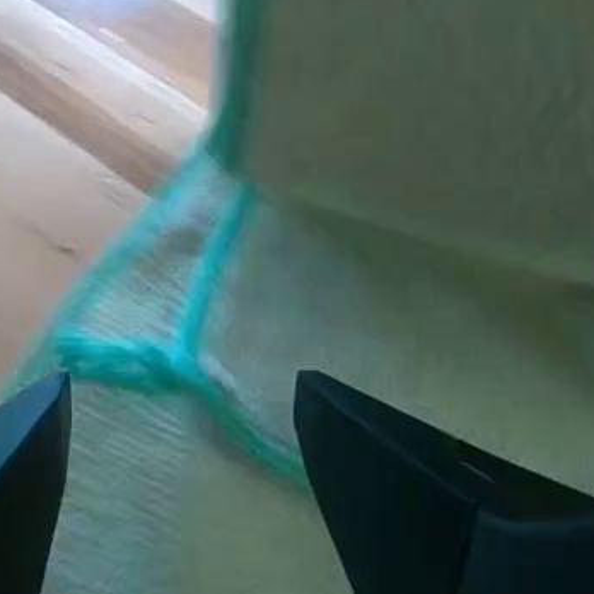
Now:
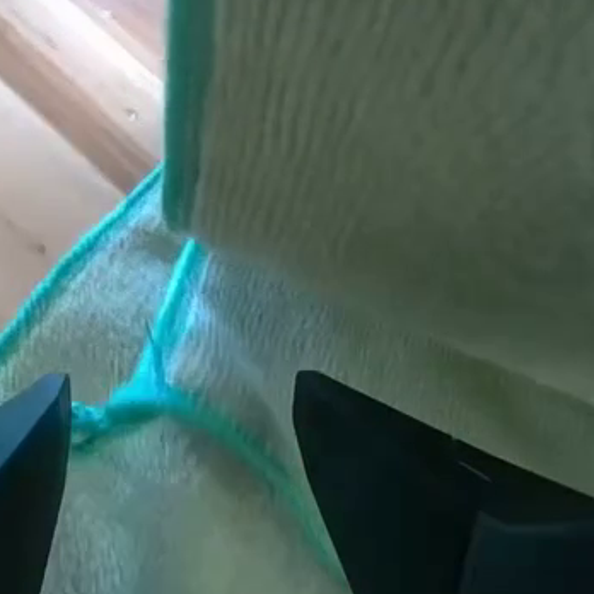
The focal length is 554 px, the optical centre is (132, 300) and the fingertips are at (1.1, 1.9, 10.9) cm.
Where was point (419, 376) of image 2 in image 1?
[479, 317]
